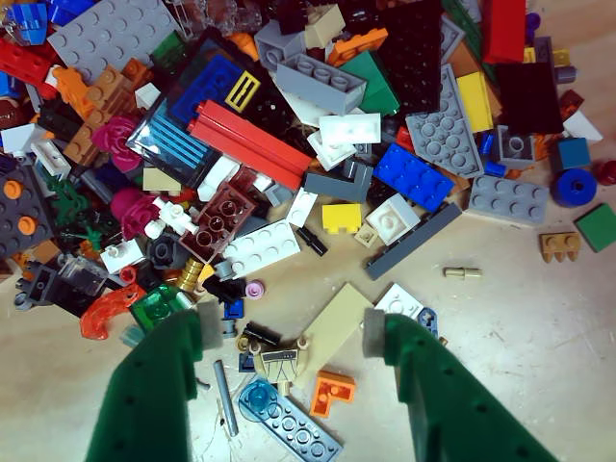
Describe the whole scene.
Many plastic building bricks in red, blue, grey, white, black, brown and other colours are heaped across the upper part of a light wooden surface. A few loose pieces, including tan, orange and light blue ones, lie nearer the bottom. Two dark, out-of-focus gripper fingers come in from the lower edge.
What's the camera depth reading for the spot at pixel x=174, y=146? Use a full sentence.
The distance from the camera to the spot at pixel x=174, y=146 is 20.5 centimetres.
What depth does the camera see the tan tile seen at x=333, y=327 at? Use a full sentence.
The distance between the camera and the tan tile seen at x=333, y=327 comes out to 23.4 centimetres.
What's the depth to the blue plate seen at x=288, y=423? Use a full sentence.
In this image, the depth of the blue plate seen at x=288, y=423 is roughly 23.7 centimetres.
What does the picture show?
A gripper's two dark, blurry fingers reach over a pile of mixed plastic building bricks on a light wooden surface.
